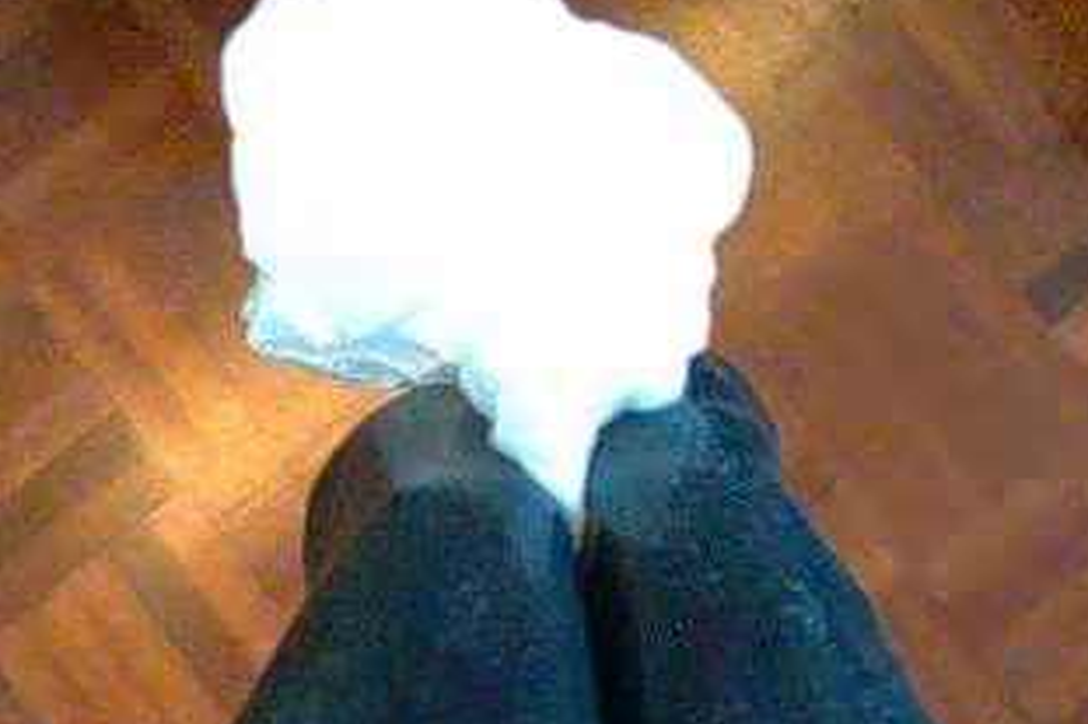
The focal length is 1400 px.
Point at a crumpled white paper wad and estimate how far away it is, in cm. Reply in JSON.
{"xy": [477, 162], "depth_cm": 8.3}
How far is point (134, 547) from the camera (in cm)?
67.8
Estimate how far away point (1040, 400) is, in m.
0.669
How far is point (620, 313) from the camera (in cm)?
7.9
